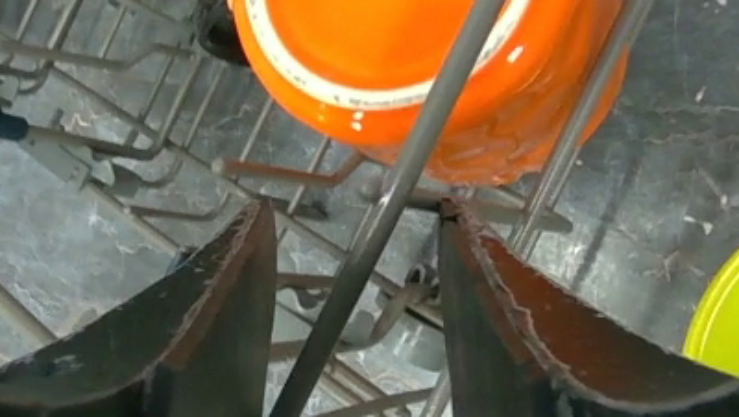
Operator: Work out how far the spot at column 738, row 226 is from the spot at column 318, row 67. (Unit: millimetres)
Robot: Approximately 153 mm.
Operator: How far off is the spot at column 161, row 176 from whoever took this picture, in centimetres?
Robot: Approximately 37.9 cm.
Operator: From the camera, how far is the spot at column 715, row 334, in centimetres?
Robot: Approximately 21.3 cm.
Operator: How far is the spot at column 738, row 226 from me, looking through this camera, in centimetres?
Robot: Approximately 25.4 cm.
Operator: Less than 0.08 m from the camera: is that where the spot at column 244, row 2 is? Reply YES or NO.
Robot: NO.
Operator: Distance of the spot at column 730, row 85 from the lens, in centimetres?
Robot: Approximately 25.7 cm.
